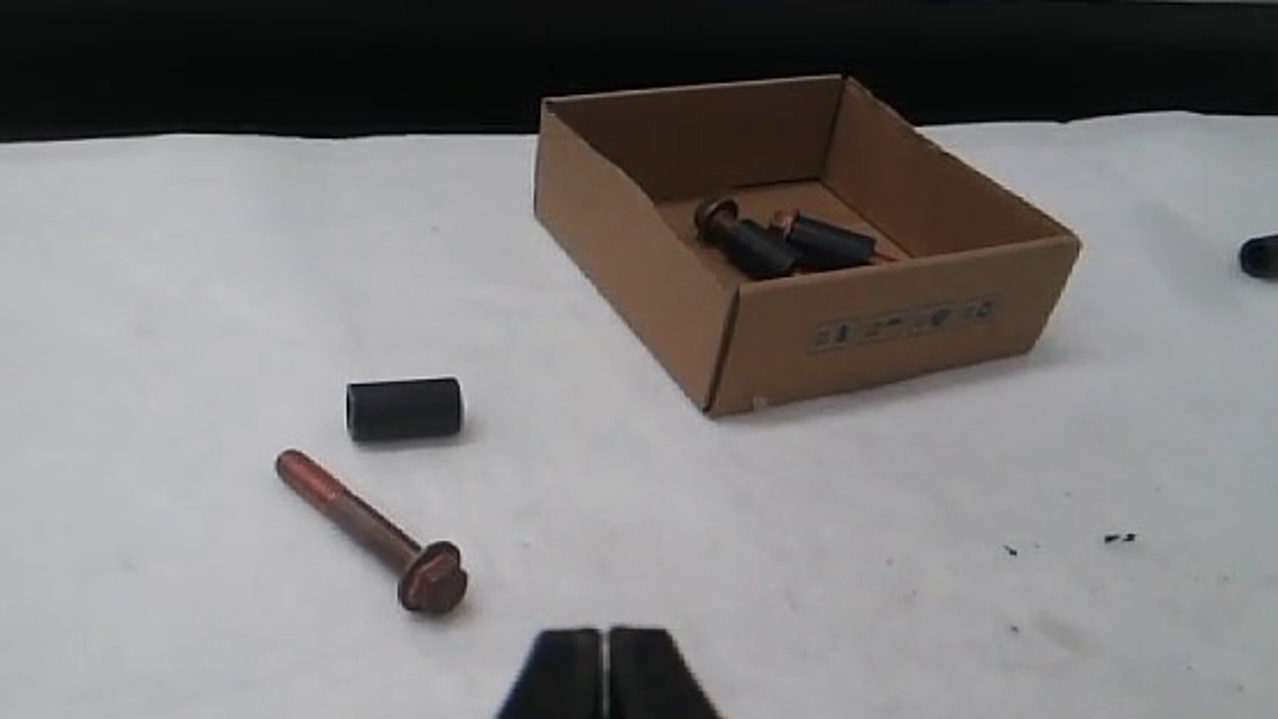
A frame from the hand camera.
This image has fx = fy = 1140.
closer to camera: the box or the sleeve? the sleeve
